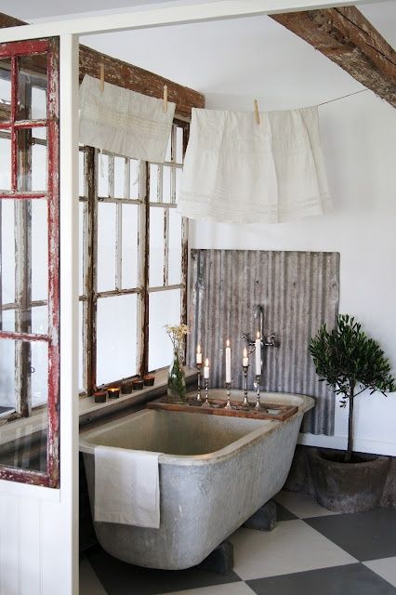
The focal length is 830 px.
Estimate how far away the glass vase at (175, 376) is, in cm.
497.3
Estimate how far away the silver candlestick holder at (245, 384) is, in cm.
489.5
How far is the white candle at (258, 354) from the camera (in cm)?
493.0
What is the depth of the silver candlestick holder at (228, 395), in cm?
484.4
